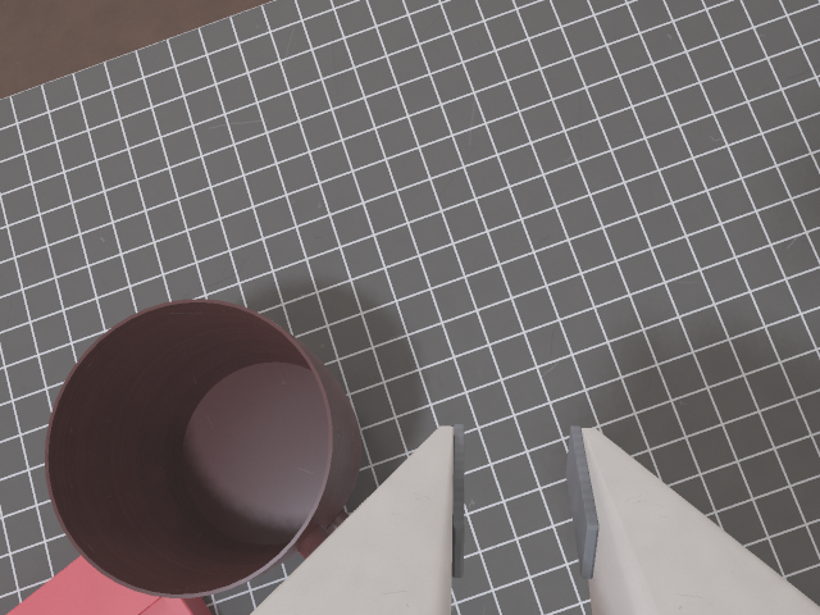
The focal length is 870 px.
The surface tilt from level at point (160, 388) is 83°.
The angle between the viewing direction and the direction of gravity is 14°.
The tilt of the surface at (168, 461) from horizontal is 80°.
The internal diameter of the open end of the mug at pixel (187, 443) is 3.2 inches.
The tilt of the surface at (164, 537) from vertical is 7°.
